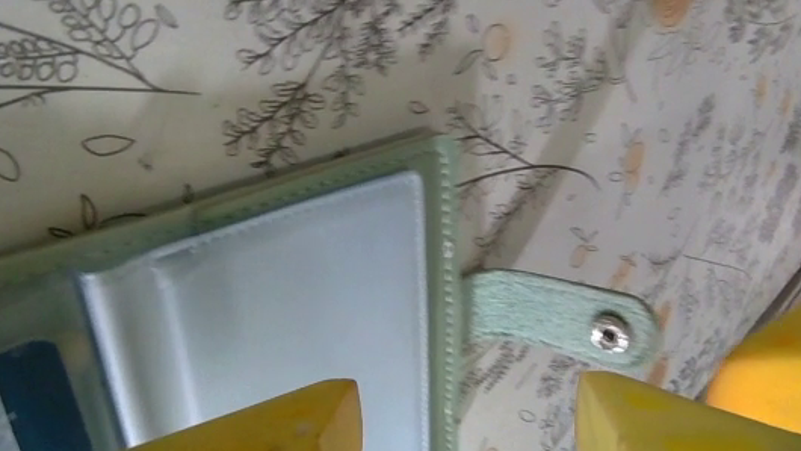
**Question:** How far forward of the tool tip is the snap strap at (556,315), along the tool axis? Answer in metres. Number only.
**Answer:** 0.053

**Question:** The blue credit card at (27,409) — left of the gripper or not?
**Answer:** Yep

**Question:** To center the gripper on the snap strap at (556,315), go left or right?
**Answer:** right

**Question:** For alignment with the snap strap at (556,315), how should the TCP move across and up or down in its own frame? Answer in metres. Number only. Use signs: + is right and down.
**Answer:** [0.023, 0.024]

